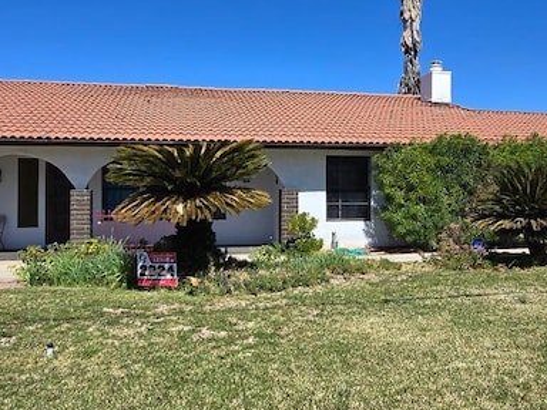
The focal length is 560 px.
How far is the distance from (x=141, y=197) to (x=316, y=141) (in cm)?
590

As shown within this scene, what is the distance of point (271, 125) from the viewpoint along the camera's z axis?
15265mm

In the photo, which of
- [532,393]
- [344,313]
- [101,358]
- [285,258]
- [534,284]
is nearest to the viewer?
[532,393]

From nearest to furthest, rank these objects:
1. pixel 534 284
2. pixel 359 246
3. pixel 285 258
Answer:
pixel 534 284 → pixel 285 258 → pixel 359 246

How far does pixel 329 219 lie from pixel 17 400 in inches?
438

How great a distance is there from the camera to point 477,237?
42.5 feet

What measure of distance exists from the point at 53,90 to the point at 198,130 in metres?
5.55

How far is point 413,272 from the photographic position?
34.7ft

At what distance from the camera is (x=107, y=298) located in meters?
8.35

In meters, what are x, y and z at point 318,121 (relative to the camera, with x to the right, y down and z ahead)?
(1.30, -2.40, 16.05)

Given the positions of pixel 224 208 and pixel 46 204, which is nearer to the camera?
pixel 224 208

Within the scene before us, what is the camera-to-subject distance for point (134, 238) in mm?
14916

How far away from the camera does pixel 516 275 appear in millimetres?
10130

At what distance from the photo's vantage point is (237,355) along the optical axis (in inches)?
219

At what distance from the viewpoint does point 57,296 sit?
8.47 metres

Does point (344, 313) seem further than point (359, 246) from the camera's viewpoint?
No

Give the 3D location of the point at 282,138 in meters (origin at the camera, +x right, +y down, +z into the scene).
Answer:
(0.24, -1.70, 14.30)

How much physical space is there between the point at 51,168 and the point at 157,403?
11989 millimetres

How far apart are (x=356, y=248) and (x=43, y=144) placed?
8.11 meters

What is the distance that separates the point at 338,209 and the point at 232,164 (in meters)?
5.82

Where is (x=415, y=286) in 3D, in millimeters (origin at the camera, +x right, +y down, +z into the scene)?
(2280, 1306, 9065)

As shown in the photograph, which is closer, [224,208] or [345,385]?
[345,385]

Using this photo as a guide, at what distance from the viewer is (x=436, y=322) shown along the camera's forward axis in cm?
674
